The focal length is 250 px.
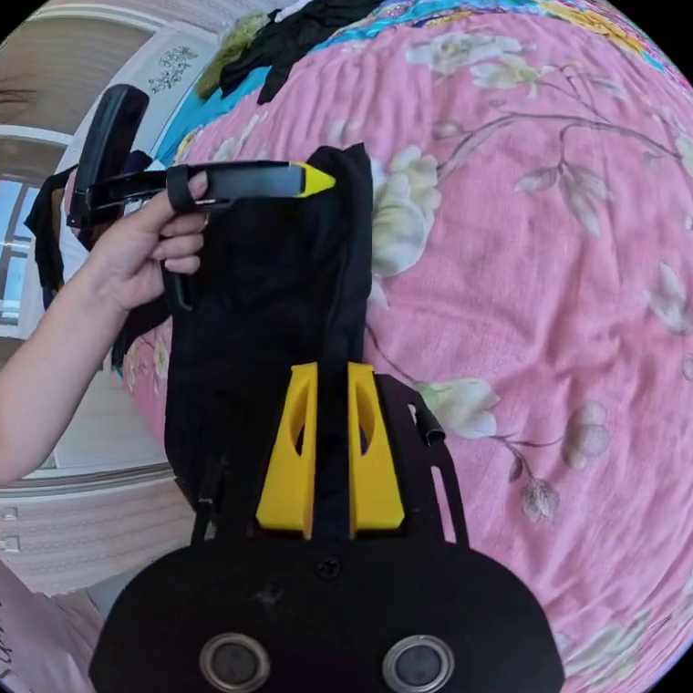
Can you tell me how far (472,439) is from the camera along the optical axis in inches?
5.47

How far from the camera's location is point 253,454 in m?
0.071

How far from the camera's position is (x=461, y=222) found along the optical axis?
0.522 ft

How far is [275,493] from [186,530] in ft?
6.294

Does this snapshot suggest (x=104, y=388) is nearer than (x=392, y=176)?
No

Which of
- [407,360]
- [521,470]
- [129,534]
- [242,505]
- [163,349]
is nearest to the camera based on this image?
[242,505]

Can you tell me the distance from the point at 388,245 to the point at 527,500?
20.1cm

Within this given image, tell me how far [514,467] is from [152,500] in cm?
208.2

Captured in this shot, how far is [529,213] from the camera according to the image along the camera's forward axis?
0.133 meters

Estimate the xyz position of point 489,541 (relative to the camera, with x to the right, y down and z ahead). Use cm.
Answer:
(9.5, 12.2, 11.9)

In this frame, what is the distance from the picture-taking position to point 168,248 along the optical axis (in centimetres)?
16.2

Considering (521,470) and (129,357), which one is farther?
(129,357)

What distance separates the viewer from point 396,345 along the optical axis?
0.179 metres

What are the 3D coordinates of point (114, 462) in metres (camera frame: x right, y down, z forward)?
(-1.574, 0.758, 1.159)

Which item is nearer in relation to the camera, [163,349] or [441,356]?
[441,356]

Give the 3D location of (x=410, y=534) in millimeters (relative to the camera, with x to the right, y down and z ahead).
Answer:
(17, 46, 51)

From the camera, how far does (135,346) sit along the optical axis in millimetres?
543

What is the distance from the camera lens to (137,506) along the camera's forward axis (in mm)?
1115

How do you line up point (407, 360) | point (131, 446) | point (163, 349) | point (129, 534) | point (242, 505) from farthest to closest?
point (131, 446) > point (129, 534) > point (163, 349) > point (407, 360) > point (242, 505)

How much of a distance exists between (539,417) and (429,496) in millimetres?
110

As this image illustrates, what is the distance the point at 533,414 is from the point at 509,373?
2.9cm

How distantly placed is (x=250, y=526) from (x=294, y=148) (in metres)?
0.370

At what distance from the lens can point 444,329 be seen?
16.1cm
